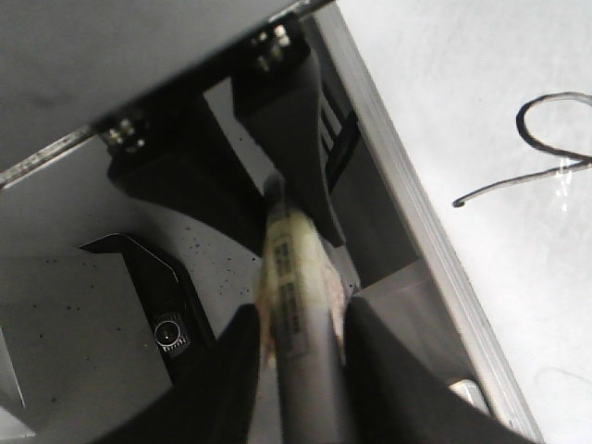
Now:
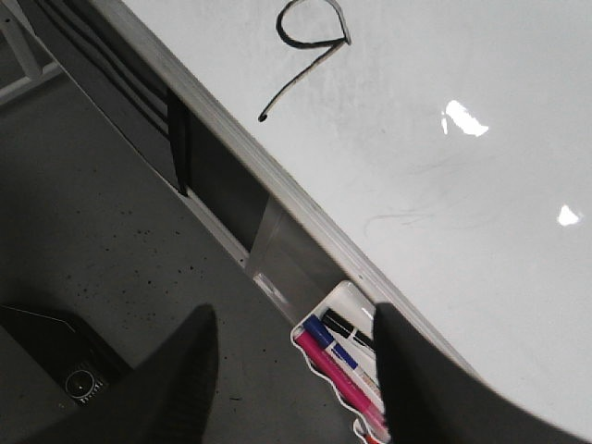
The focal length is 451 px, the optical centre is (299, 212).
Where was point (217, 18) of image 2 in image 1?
[448, 83]
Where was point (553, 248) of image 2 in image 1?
out of view
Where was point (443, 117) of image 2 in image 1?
out of view
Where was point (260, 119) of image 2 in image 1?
[454, 204]
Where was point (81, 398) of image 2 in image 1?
[164, 346]
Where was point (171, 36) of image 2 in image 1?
[387, 84]
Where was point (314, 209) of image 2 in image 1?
[482, 325]
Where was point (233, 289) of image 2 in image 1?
hidden
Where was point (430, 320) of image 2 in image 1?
out of view
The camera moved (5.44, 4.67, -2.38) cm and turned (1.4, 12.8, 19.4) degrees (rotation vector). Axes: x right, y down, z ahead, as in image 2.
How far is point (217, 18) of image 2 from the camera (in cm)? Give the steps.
In image 1: (448, 83)
Lens distortion: small
Corrected for the turn = (448, 83) rotated by (-1.4, -12.8, -19.4) degrees = (297, 75)
Parallax in x = 297 - 217 = 80 px
Pixels from centre = 297 - 299 = -2 px
Depth = (focal length * move right - pixels from centre * move ahead) / parallax = (451 * 5.44 - (-2) * (-2.38)) / 80 = (2453.44 - 4.76) / 80 = 2448.68 / 80 = 30.6 cm
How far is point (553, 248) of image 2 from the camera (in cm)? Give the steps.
In image 1: out of view, so can't triangulate
Depth: about 25.9 cm
